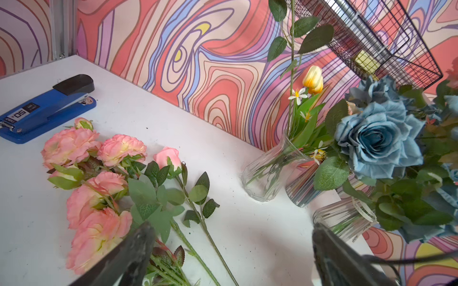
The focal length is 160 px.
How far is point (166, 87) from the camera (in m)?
0.532
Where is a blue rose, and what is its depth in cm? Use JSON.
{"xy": [374, 135], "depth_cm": 19.4}
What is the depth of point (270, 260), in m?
0.341
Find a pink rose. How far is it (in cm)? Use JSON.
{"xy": [102, 230], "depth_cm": 18.4}
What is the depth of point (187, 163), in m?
0.396
